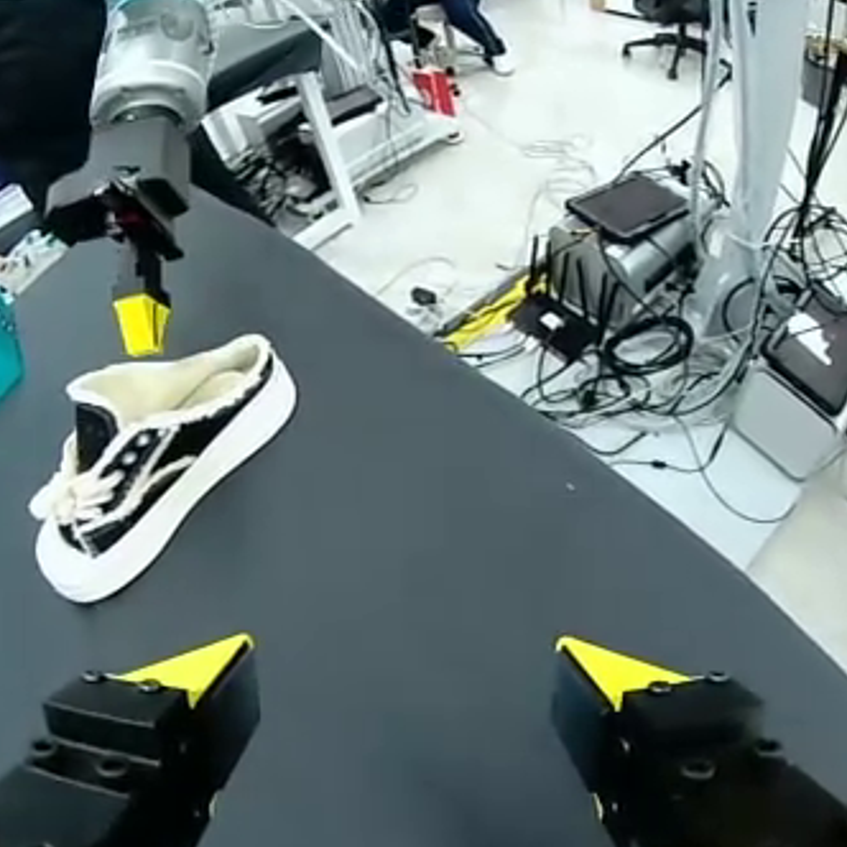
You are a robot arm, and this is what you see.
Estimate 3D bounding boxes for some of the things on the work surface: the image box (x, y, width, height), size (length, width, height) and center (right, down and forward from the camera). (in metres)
- black and white sneaker: [31, 334, 265, 271]; [0.252, 0.075, 0.117]; [-0.203, 0.022, 0.353] m

